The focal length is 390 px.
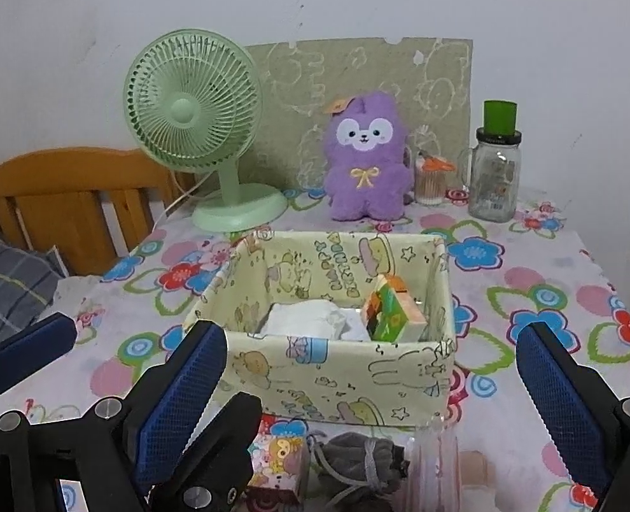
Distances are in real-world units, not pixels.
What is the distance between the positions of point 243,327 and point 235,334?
0.096m

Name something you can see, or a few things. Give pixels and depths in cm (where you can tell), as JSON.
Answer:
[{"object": "white wad", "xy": [485, 509], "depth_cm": 20.3}, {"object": "clear pink-striped pouch", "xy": [434, 490]}, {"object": "purple plush", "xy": [368, 165], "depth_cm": 59.2}, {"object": "glass jar", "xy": [495, 171]}, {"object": "orange-green pack", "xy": [390, 318], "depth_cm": 33.5}, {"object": "wooden headboard", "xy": [75, 197], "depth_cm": 87.2}]

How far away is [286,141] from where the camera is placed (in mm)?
729

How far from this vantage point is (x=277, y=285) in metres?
0.422

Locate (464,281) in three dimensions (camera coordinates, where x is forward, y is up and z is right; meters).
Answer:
(0.452, -0.034, 0.180)

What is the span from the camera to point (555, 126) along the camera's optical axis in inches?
23.49

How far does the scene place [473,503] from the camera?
0.210 meters

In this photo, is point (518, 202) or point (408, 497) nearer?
point (408, 497)

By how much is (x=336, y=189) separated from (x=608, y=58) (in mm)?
569

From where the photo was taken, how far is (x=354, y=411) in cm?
28.5

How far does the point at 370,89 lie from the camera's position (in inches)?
25.46

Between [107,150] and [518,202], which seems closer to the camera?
[518,202]

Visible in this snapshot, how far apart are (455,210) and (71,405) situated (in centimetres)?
61.7

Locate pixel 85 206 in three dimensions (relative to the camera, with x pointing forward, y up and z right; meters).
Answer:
(0.880, 0.110, -0.595)

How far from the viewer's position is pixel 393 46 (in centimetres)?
59.9

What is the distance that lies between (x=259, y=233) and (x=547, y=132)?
1.852 ft

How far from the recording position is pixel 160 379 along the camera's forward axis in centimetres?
8.7

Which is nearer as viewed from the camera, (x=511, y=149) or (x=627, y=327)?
(x=627, y=327)
